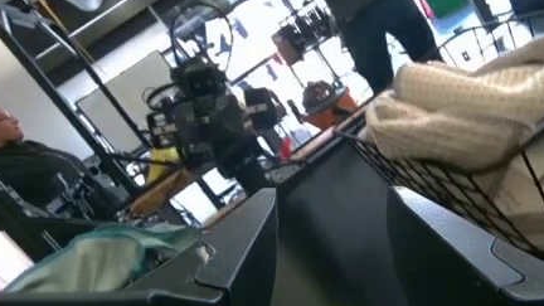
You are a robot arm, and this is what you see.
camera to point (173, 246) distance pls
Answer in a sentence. The depth is 562mm.
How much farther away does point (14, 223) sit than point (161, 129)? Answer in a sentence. It's 99mm farther away.
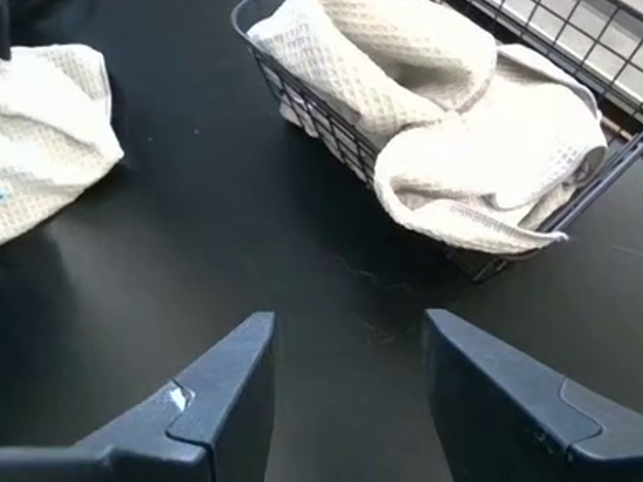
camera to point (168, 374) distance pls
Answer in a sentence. The depth is 420mm.
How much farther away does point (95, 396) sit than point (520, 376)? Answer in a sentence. It's 337mm farther away.
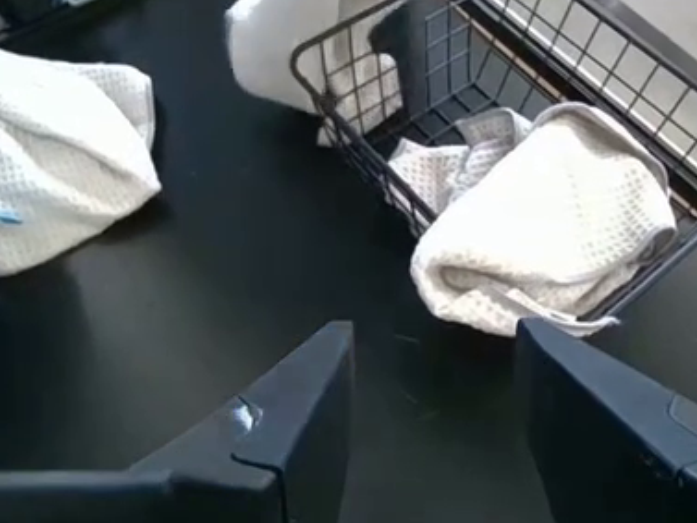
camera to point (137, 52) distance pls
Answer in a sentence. The depth is 614mm.
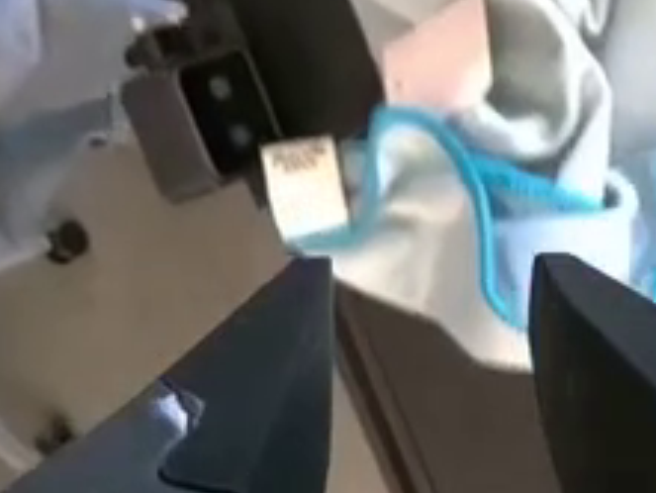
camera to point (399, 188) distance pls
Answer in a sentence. The depth is 301mm.
